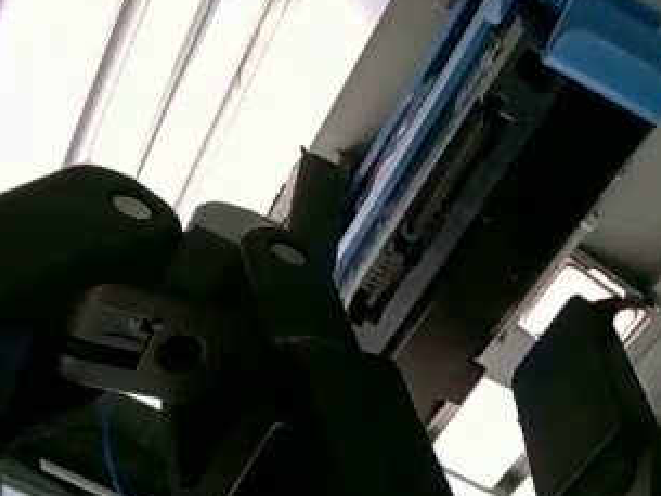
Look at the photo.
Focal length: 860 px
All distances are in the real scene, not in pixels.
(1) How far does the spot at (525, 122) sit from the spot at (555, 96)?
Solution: 5 millimeters
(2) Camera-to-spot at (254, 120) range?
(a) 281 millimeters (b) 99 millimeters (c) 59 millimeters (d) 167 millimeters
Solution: a
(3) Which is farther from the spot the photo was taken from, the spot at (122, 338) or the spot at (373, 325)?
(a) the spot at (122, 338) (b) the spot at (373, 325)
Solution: b
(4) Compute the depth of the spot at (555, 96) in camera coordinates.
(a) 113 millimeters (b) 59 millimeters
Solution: a
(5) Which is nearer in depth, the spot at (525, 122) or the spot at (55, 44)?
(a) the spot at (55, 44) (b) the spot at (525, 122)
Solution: b
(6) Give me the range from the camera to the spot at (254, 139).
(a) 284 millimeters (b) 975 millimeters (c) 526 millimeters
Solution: a
